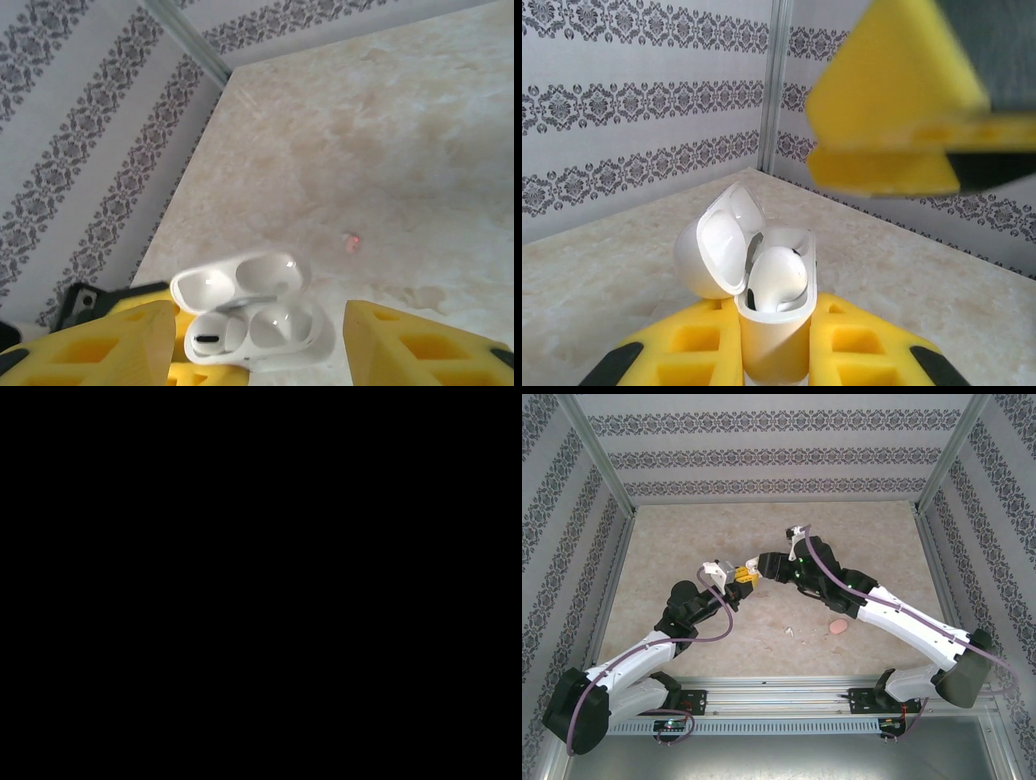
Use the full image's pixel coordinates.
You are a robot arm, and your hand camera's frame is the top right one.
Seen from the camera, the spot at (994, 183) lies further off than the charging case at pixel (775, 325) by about 2.2 inches.
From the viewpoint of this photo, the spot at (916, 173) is 5.0 inches away.
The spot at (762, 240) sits 4.3 inches from the camera.
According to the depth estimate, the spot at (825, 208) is 28.7 inches from the camera.
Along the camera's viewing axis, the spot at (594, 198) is 22.8 inches out.
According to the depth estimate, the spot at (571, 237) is 20.8 inches from the camera.
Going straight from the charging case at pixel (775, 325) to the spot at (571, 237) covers 22.5 inches.
